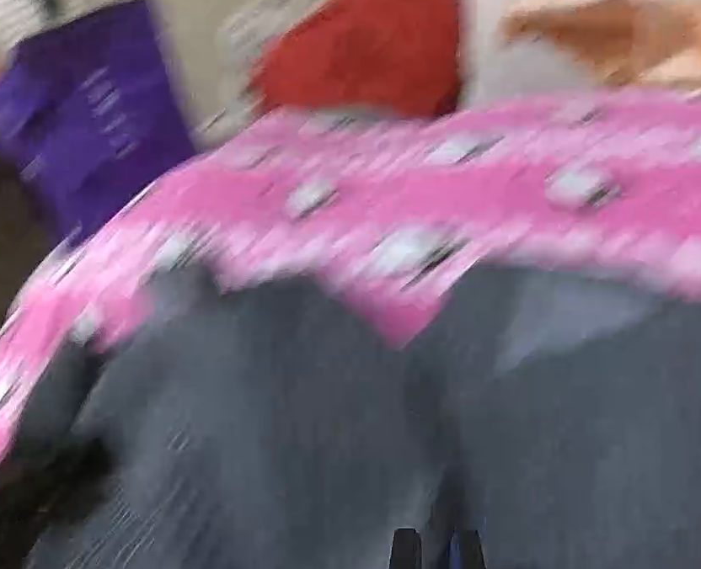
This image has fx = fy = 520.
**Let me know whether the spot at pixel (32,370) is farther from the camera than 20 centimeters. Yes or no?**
Yes.

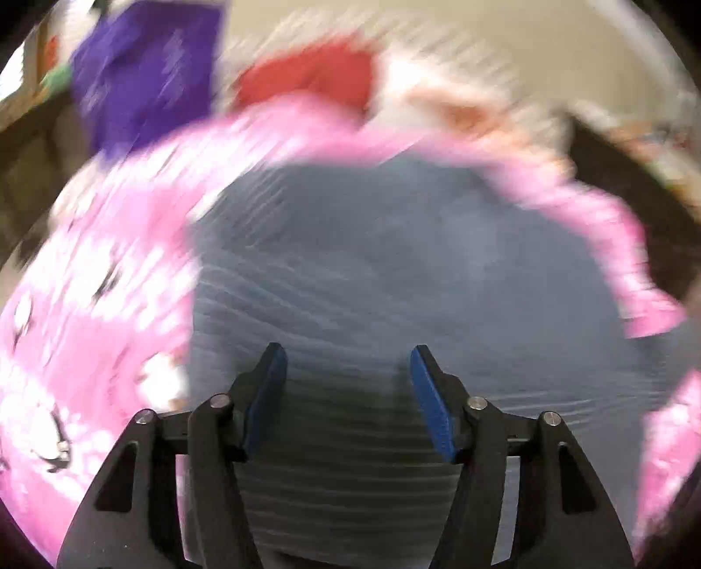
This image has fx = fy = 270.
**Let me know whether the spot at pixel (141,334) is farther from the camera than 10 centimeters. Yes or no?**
Yes.

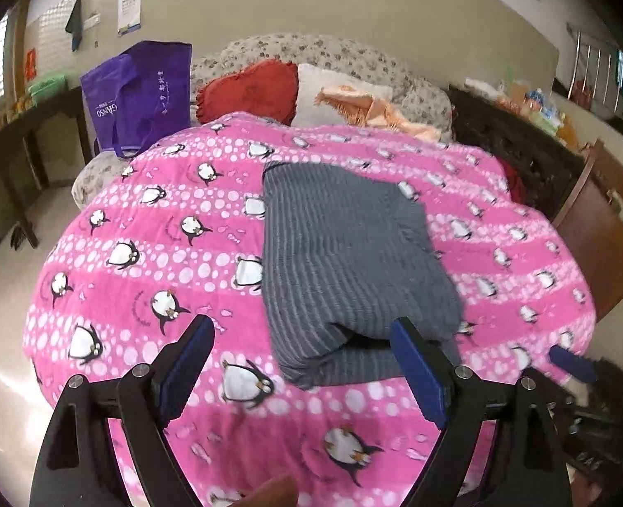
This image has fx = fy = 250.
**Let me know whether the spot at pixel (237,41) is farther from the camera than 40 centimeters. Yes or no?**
Yes.

